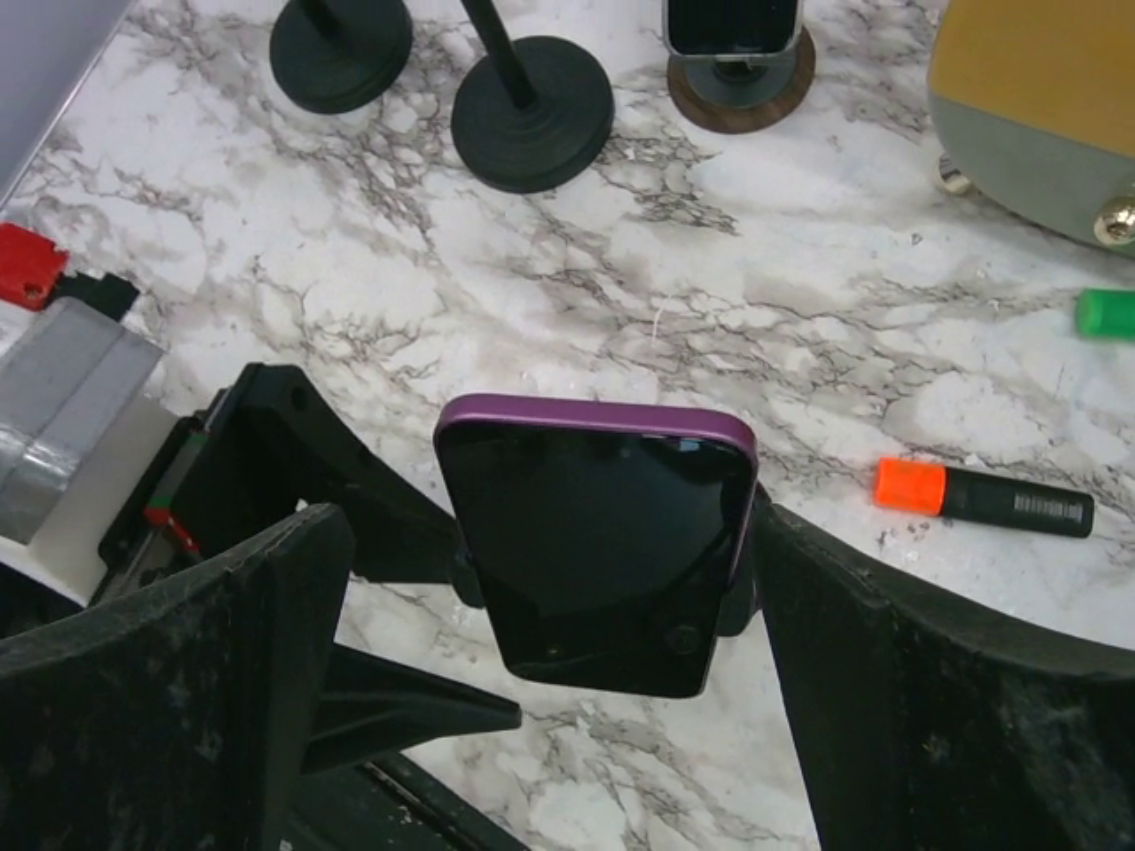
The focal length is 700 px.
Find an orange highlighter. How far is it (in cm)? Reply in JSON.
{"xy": [908, 486], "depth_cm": 36.9}
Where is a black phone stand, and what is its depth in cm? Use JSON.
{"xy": [337, 52], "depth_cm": 50.4}
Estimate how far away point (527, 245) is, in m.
0.460
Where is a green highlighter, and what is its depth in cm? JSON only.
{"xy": [1105, 311], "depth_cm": 36.3}
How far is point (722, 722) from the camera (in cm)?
38.1
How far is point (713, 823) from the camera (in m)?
0.372
